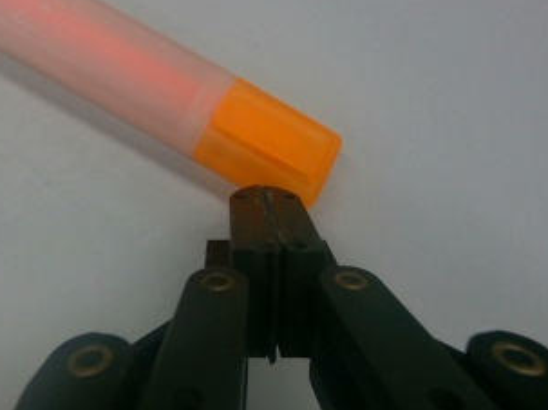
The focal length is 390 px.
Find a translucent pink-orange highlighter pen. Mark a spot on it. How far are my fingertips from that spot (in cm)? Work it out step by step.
Where the fingertips would meet: pixel (258, 219), depth ≈ 11.2 cm
Translucent pink-orange highlighter pen: pixel (143, 93), depth ≈ 10.8 cm
Ahead = object depth − fingertip depth = 10.8 − 11.2 = -0.4 cm
Right of the fingertips ≈ -3.2 cm
Down from the fingertips ≈ -3.5 cm
Straight-line distance = √(ahead² + right² + down²) = √((-0.4)² + (-3.2)² + (-3.5)²) = 4.8 cm
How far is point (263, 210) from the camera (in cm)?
8.7
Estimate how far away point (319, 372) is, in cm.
7.2
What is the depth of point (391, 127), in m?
0.134
